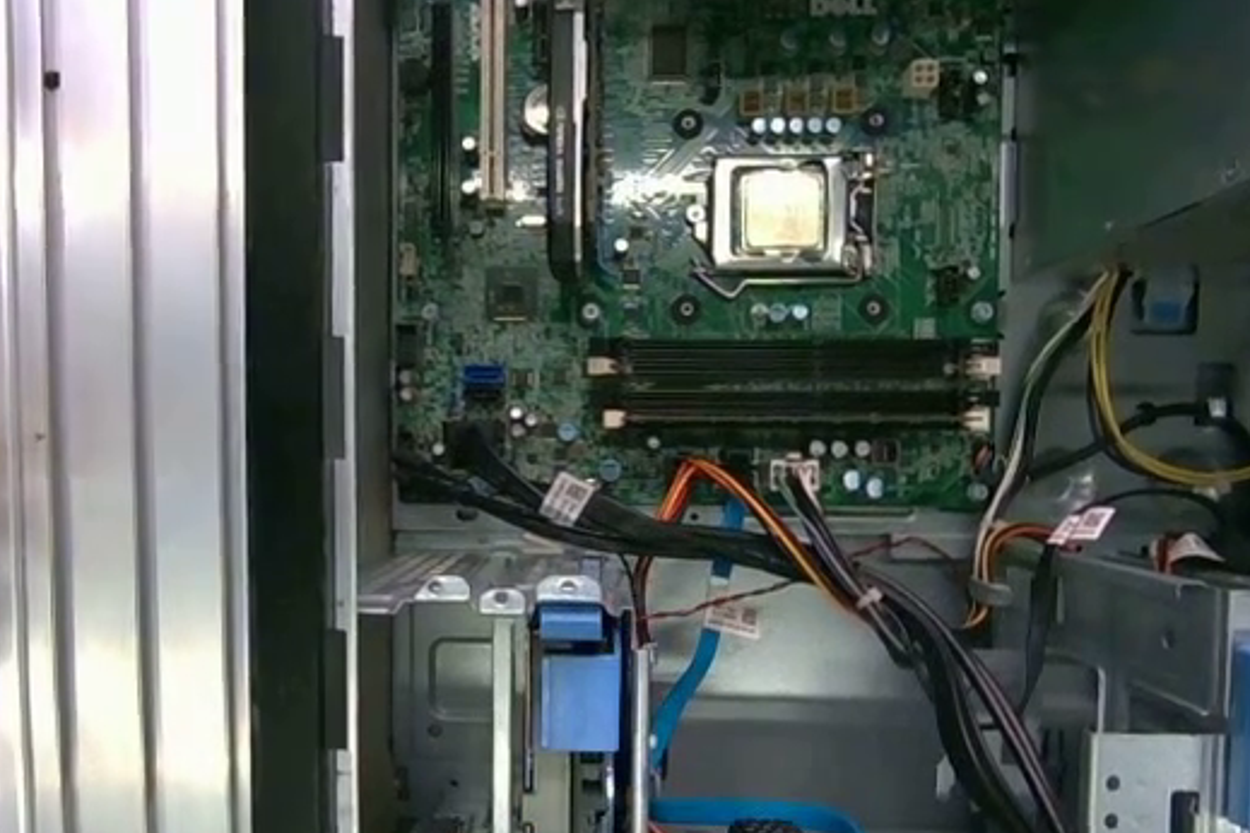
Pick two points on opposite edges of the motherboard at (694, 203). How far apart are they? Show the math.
True span ≈ 24.4 cm
Opposite edges: (398, 200), (998, 208)
Span in the image = √((998 - 398)² + (208 - 200)²) = 600 px
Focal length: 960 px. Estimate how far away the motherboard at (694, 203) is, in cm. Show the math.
Distance from the camera = focal length × true span / span in the image = 960 × 24.4 / 600 = 39.0 cm
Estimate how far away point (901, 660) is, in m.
0.335
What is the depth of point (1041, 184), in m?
0.364
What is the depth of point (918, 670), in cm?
32.8
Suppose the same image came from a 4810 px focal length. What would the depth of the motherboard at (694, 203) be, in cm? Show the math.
Distance from the camera = focal length × true span / span in the image = 4810 × 24.4 / 600 = 195.6 cm
